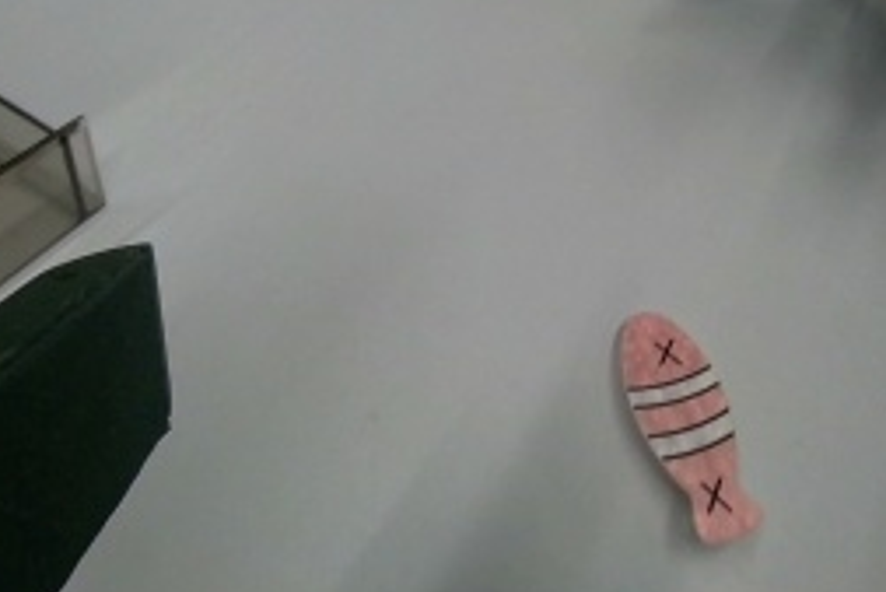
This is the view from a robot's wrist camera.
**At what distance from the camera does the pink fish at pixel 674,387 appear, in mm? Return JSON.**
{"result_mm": 178}

